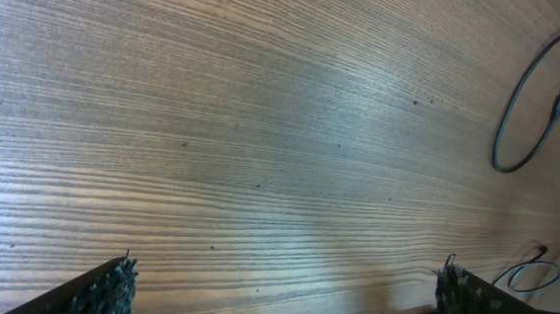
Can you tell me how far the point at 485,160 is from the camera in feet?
1.46

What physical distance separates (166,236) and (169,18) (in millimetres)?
174

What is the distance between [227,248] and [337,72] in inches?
7.69

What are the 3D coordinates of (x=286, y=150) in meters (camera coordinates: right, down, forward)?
(0.006, -0.006, 0.294)

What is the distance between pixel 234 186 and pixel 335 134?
10.8 centimetres

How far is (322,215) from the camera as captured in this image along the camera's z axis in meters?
0.35

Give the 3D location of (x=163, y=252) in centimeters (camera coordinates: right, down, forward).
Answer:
(-10.2, 8.4, 28.3)

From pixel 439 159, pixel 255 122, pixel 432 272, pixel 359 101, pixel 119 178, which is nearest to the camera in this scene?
pixel 119 178

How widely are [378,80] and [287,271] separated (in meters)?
0.23

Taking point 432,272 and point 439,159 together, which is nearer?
point 439,159

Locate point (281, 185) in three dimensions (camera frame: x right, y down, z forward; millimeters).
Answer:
(1, 27, 308)

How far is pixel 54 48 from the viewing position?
0.640 ft

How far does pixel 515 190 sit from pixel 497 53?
0.28 metres

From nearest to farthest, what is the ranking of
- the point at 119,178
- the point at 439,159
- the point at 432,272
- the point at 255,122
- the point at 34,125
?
the point at 34,125
the point at 119,178
the point at 255,122
the point at 439,159
the point at 432,272

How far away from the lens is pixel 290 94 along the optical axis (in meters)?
0.27

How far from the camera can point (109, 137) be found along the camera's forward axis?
227 mm

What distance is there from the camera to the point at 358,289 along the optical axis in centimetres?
44.0

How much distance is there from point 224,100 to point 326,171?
0.13 m

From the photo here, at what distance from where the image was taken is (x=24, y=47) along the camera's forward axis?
189 mm

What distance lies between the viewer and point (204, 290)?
32.2 cm

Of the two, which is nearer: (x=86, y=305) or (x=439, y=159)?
(x=86, y=305)

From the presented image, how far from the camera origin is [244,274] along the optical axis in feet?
1.10

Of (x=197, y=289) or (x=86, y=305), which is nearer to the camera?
(x=86, y=305)
